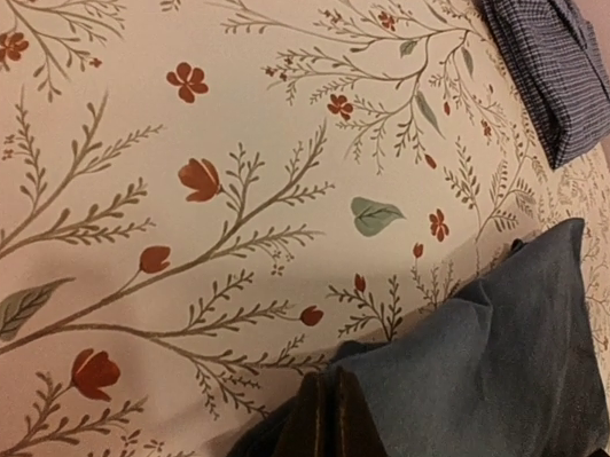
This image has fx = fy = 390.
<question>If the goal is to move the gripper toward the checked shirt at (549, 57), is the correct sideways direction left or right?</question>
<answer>right</answer>
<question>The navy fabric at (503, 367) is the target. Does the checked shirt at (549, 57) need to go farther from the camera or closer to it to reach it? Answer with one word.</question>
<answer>closer</answer>
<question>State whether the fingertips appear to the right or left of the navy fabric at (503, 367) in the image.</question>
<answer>left</answer>
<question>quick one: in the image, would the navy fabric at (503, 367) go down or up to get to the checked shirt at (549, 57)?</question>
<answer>up</answer>
